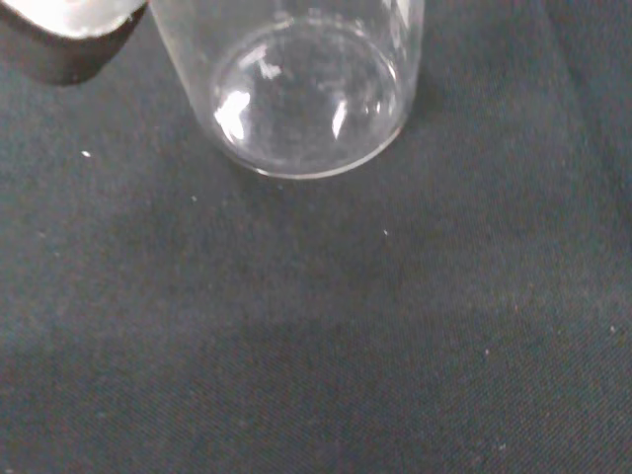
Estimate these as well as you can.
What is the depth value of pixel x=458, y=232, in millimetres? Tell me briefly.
The distance from the camera to pixel x=458, y=232 is 154 millimeters.
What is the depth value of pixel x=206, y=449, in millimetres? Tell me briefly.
The distance from the camera to pixel x=206, y=449 is 133 millimeters.
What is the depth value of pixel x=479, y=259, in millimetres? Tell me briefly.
The distance from the camera to pixel x=479, y=259 is 151 millimeters.
